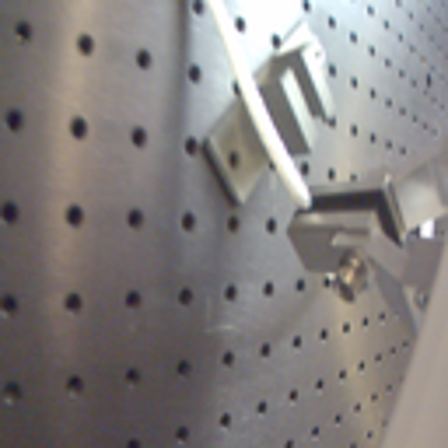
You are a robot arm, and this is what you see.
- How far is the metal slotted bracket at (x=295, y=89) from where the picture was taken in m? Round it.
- 0.16 meters
